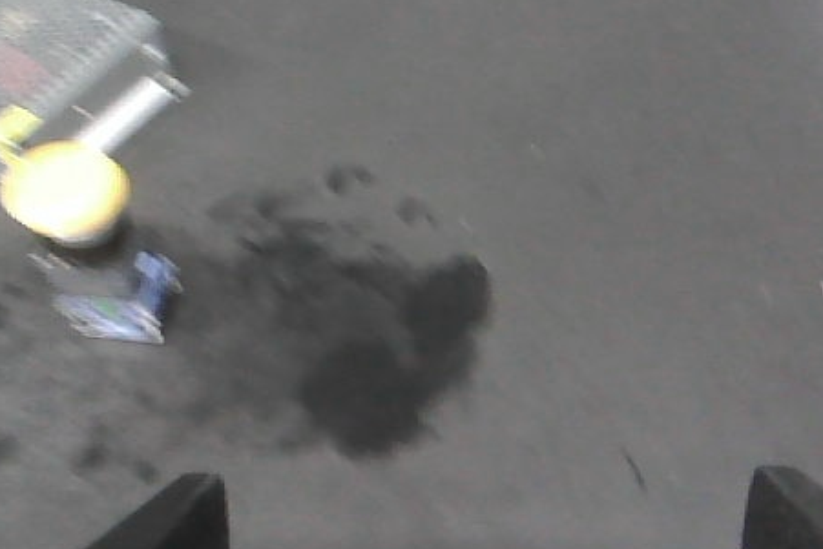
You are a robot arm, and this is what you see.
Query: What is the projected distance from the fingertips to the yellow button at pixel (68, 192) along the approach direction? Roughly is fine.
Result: I'd say 0.22 meters.
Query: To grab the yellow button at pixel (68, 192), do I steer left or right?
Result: Hmm, left.
